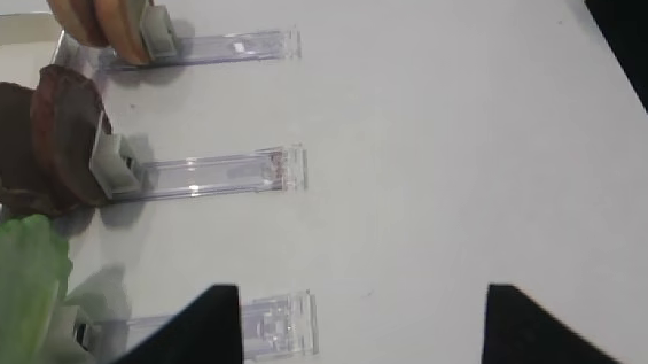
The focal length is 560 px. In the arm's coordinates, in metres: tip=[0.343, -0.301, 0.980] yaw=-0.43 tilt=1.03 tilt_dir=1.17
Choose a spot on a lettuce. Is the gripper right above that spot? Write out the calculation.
Lettuce: pixel (28, 293)
Spot straight below the gripper: below the image
Offset right in the image ≈ -0.177 m
Offset up in the image ≈ 0.087 m
Image right, in the arm's axes = (cos(yaw), sin(yaw)) = (cos(-0.43), sin(-0.43)) = (0.909, -0.417)
Image up, in the arm's axes = (-sin(yaw), cos(yaw)) = (0.417, 0.909)
Move = offset right × image right + offset up × image up = -0.177 × (0.909, -0.417) + 0.087 × (0.417, 0.909) = (-0.125, 0.153) m
New position = tip + move = (0.343, -0.301) + (-0.125, 0.153) = (0.218, -0.148) m
Length of the move = √((-0.125)² + 0.153²) = 0.198 m
Lined up (within 0.02 m)? 0.198 ≥ 0.02, so no
